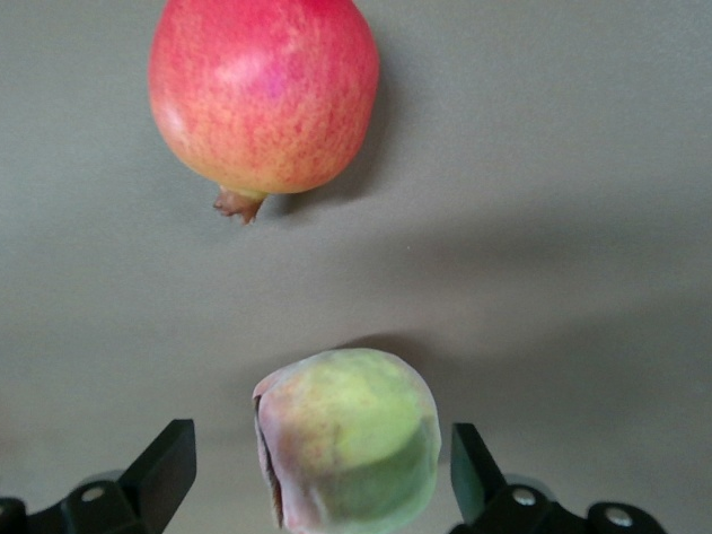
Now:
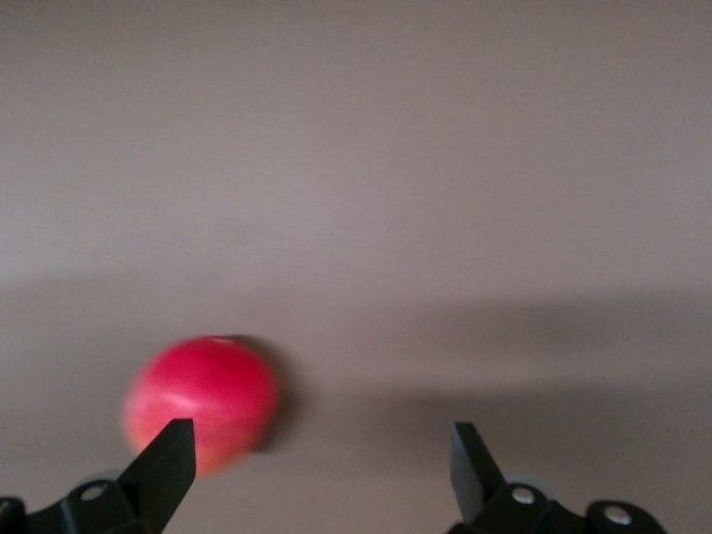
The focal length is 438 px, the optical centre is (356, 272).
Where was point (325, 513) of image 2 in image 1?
[485, 259]
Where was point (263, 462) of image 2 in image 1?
[378, 208]
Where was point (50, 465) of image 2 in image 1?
[70, 295]
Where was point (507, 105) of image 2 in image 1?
out of view
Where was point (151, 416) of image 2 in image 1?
[211, 49]
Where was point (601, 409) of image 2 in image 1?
out of view
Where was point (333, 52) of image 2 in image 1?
out of view
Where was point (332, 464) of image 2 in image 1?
[485, 183]
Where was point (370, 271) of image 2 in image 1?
out of view
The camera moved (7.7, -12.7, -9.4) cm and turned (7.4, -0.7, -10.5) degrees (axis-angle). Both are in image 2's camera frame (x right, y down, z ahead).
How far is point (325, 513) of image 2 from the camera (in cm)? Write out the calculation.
Same point in image 1: (485, 259)
Lens distortion: small
Without the rotation = (485, 259) rotated by (-7.4, 0.7, 10.5) degrees = (487, 340)
Parallax in y = 340 - 513 = -173 px
Pixels from centre = 340 - 272 = 68 px
Depth = (focal length × move down - pixels from centre × move ahead) / parallax = (438 × (-12.7) - 68 × (-9.4)) / (-173) = (-5562.6 - (-639.2)) / (-173) = -4923.4 / (-173) = 28.5 cm
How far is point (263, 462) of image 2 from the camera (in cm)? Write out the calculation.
Same point in image 1: (378, 208)
Lens distortion: small
Without the rotation = (378, 208) rotated by (-7.4, 0.7, 10.5) degrees = (389, 270)
Parallax in y = 270 - 462 = -192 px
Pixels from centre = 270 - 272 = -2 px
Depth = (focal length × move down - pixels from centre × move ahead) / parallax = (438 × (-12.7) - (-2) × (-9.4)) / (-192) = (-5562.6 - 18.8) / (-192) = -5581.4 / (-192) = 29.1 cm
